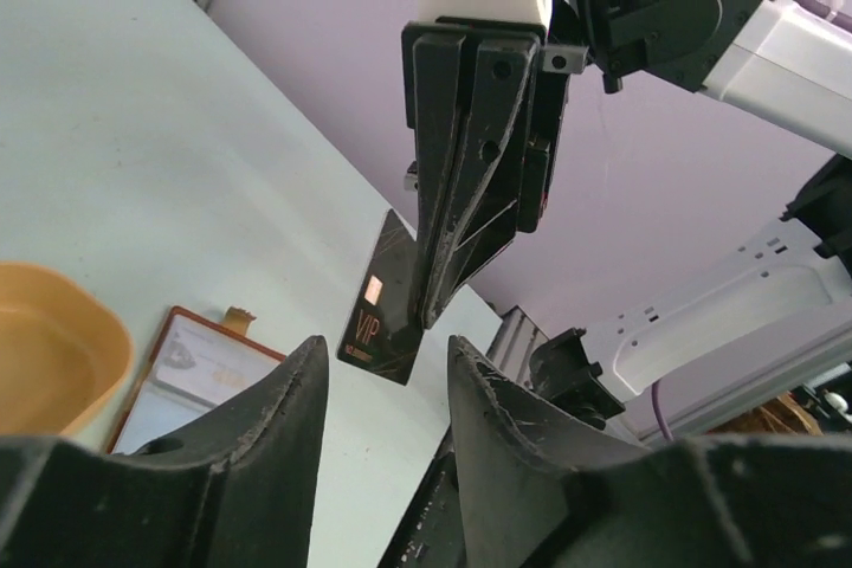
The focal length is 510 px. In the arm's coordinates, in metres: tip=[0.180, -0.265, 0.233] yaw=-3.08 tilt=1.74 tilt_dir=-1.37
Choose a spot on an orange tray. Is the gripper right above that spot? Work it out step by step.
Orange tray: at (11, 352)
Where the gripper would land: below the picture
Error right in the picture ~ -0.113 m
Error up in the picture ~ 0.103 m
Picture right, in the arm's axes = (cos(yaw), sin(yaw)) = (cos(-3.08), sin(-3.08)) = (-0.998, -0.062)
Picture up, in the arm's axes = (-sin(yaw), cos(yaw)) = (0.062, -0.998)
Move = error right * picture right + error up * picture up = -0.113 * (-0.998, -0.062) + 0.103 * (0.062, -0.998) = (0.119, -0.096) m
Goal = tip + move = (0.180, -0.265) + (0.119, -0.096) = (0.299, -0.361) m
Length of the move = sqrt(0.119**2 + (-0.096)**2) = 0.153 m
Lined up (within 0.02 m)? 0.153 >= 0.02, so no
